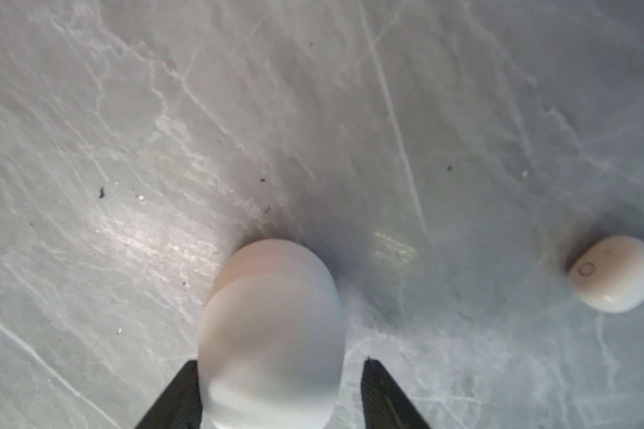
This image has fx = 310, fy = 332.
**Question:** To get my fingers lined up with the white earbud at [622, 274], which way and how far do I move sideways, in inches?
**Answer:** It's 3.8 in to the right.

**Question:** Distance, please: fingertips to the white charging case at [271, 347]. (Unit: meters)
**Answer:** The white charging case at [271, 347] is 0.024 m away.

